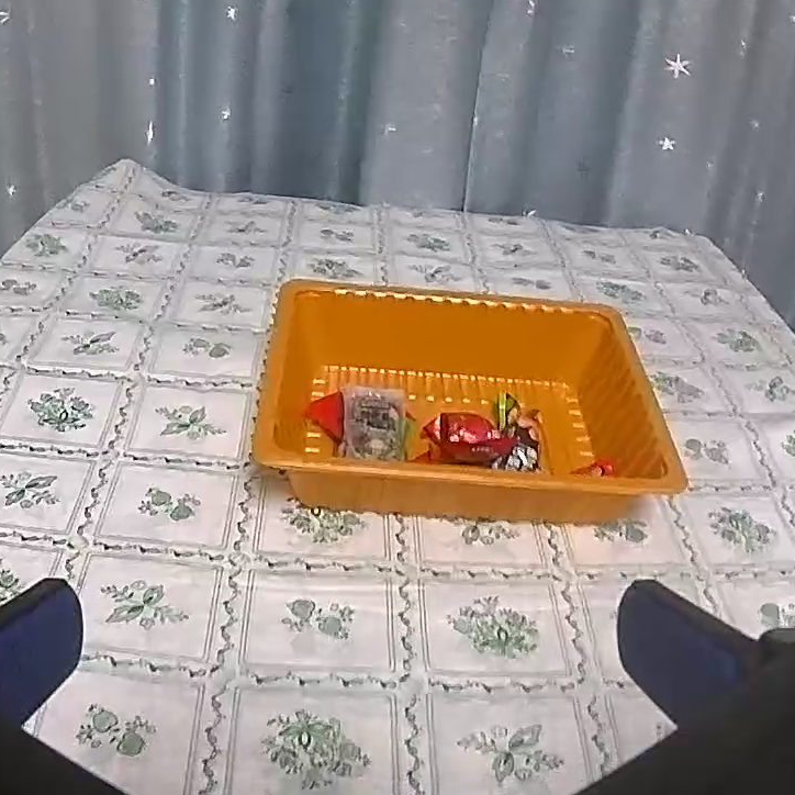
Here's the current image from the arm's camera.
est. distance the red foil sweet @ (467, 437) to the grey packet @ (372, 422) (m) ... 0.06
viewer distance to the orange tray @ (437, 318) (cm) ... 64
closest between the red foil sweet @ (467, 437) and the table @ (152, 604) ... table
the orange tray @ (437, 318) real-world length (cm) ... 28
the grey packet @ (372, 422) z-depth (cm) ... 55
